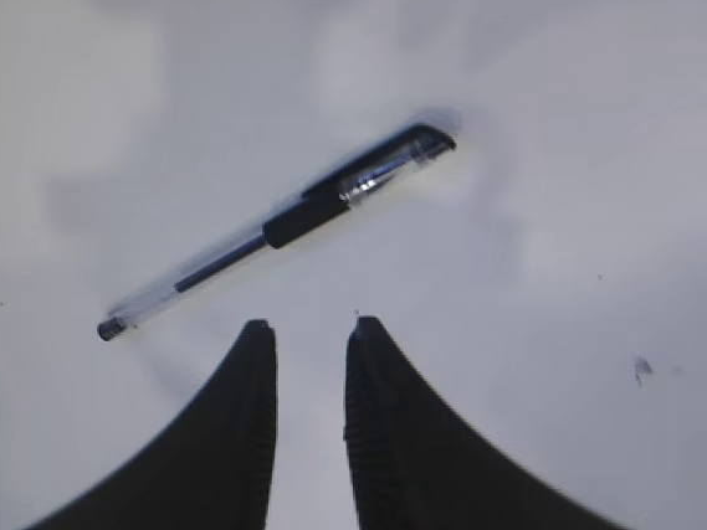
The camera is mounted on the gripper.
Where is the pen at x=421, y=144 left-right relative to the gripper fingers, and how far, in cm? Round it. Approximately 4 cm right.
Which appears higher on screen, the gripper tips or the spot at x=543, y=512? The gripper tips are higher in the camera image.
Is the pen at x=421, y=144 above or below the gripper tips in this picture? The pen at x=421, y=144 appears above the gripper tips in the picture.
